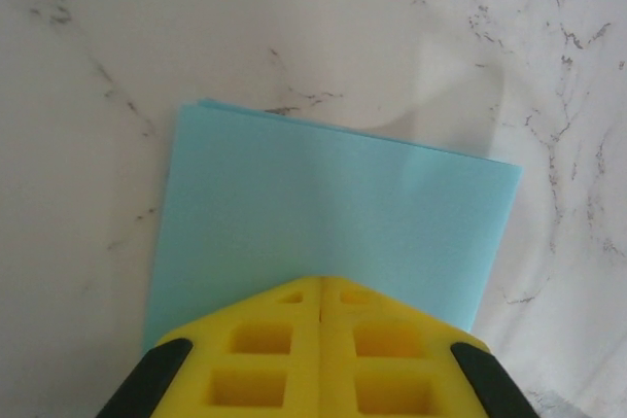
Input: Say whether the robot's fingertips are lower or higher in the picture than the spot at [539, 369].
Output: higher
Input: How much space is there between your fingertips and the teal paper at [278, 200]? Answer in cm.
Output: 3.0 centimeters
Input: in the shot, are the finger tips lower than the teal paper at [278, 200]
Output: yes
